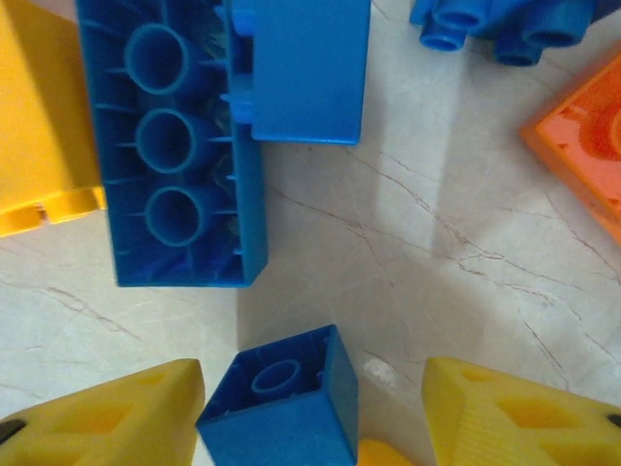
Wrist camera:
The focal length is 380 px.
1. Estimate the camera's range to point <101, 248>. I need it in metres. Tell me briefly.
About 0.112 m.
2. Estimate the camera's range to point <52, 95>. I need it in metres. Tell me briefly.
About 0.075 m.
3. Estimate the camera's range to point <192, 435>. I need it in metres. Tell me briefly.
About 0.086 m.
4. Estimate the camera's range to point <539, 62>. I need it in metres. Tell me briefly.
About 0.086 m.
